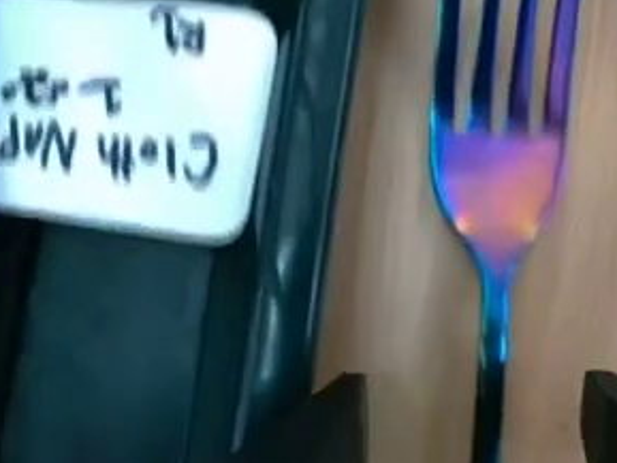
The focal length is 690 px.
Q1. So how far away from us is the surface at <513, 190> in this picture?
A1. I'd estimate 12.3 centimeters.

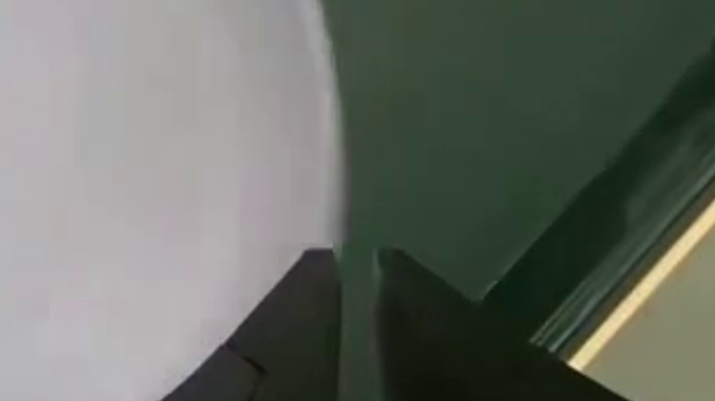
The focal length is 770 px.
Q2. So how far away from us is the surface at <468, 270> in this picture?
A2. I'd estimate 25.6 centimeters.

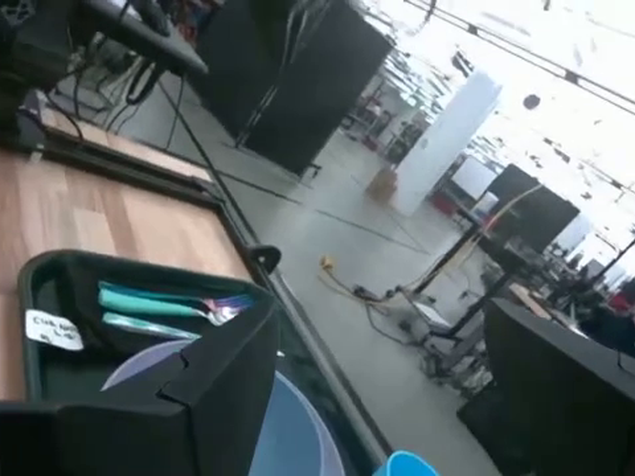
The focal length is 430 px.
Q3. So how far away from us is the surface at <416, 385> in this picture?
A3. I'd estimate 276.2 centimeters.

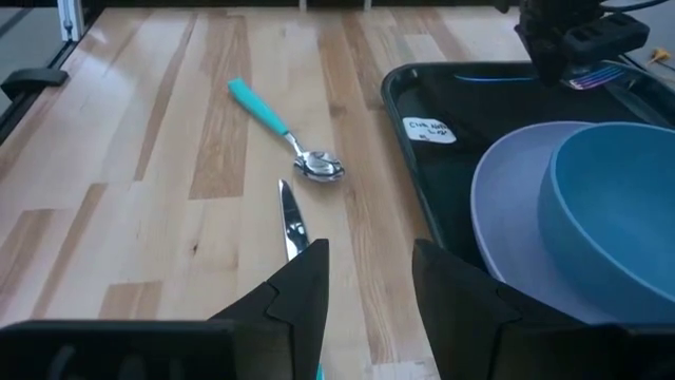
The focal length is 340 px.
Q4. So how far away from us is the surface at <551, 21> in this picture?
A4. I'd estimate 34.2 centimeters.

